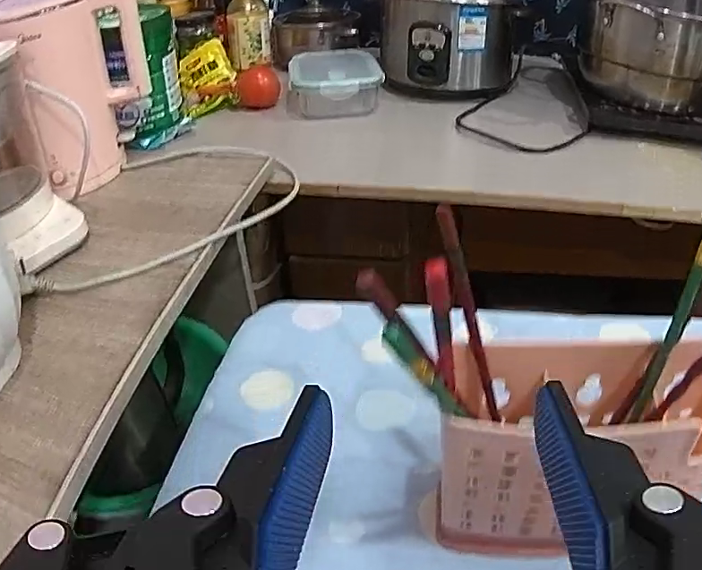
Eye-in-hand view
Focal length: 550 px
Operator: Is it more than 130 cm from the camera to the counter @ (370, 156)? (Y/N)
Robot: N
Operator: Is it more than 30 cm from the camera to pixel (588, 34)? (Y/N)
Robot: Y
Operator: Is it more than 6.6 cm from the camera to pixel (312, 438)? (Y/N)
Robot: Y
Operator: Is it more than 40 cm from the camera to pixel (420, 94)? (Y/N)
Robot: Y
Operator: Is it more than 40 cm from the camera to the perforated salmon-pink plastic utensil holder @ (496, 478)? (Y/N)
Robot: N
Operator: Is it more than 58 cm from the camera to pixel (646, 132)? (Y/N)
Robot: Y
